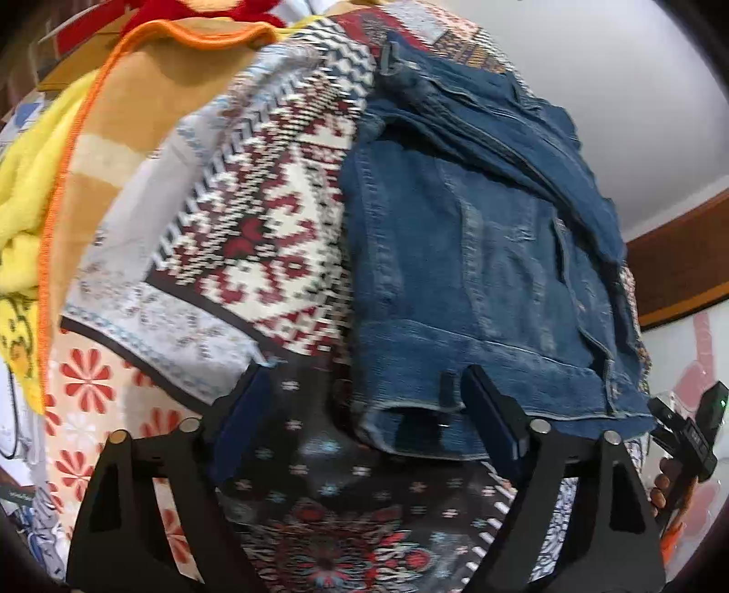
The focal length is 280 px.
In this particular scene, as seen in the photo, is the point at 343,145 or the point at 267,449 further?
the point at 343,145

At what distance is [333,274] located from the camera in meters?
0.17

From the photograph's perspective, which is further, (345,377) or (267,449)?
(345,377)

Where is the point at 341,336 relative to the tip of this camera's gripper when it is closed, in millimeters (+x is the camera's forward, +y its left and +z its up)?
(28, 14, 11)

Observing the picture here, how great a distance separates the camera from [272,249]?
0.16 m

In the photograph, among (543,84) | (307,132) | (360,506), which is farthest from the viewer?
(543,84)

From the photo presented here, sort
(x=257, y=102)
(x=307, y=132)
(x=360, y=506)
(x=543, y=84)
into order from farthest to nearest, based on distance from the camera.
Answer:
(x=543, y=84)
(x=307, y=132)
(x=257, y=102)
(x=360, y=506)

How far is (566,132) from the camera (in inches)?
13.05

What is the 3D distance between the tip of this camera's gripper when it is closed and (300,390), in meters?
0.04

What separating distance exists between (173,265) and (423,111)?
24.8 centimetres

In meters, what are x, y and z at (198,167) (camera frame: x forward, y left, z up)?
(0.123, 0.092, 0.070)

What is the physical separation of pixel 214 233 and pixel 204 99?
82 mm

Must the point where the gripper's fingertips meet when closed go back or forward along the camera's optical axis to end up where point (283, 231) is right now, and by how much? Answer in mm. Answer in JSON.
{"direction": "forward", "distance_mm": 31}

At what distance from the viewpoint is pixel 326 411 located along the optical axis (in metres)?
0.13

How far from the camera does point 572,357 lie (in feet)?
0.60

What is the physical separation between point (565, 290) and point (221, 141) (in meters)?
0.30

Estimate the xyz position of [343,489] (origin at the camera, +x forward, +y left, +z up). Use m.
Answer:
(0.109, 0.010, -0.092)

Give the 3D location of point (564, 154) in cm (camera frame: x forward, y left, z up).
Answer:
(28.1, -27.6, 19.4)

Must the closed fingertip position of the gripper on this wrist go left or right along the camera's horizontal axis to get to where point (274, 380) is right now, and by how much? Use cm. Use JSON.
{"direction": "left", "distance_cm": 4.6}

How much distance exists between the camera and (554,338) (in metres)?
0.18

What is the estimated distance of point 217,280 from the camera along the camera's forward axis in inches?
5.40

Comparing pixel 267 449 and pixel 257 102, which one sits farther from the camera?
pixel 257 102

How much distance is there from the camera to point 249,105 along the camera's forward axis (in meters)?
0.13

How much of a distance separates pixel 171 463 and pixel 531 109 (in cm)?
49.2

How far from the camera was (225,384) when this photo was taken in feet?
0.39

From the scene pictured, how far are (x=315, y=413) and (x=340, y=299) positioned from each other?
69mm

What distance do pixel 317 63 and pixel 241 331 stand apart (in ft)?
0.71
